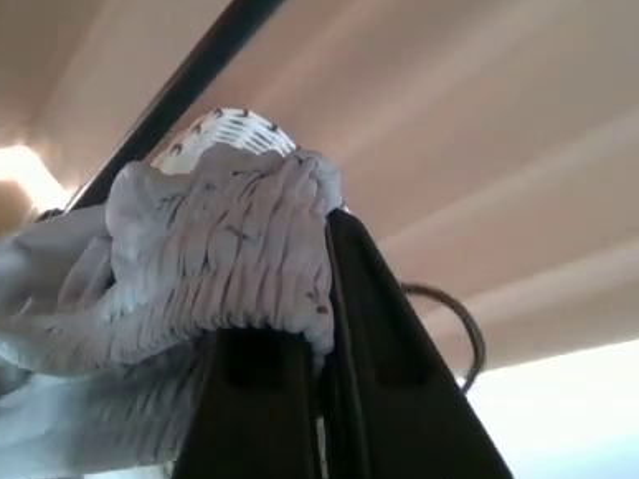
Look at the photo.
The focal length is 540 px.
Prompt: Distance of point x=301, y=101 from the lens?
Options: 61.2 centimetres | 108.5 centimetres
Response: 61.2 centimetres

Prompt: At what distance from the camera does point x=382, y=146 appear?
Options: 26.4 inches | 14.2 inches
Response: 26.4 inches

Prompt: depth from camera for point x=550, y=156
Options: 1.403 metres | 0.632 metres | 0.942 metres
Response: 0.632 metres

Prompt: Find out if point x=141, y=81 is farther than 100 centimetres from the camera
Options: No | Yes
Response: No

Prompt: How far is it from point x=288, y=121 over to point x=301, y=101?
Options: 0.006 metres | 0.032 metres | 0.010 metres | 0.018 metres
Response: 0.032 metres

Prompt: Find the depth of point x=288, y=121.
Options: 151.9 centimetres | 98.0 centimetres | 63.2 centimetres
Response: 63.2 centimetres

